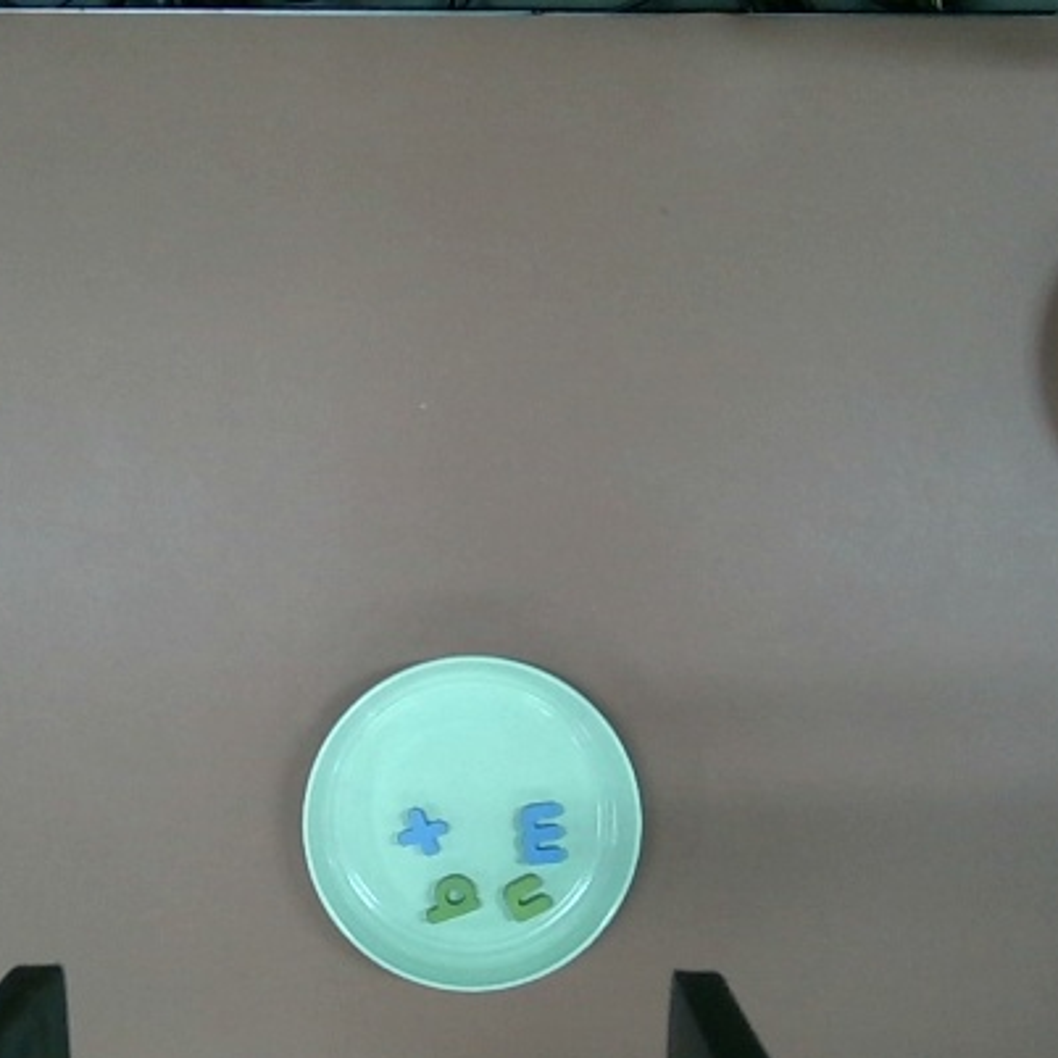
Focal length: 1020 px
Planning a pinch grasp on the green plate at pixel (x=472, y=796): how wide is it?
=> Width-wise, the green plate at pixel (x=472, y=796) comes in at 20.0 centimeters.
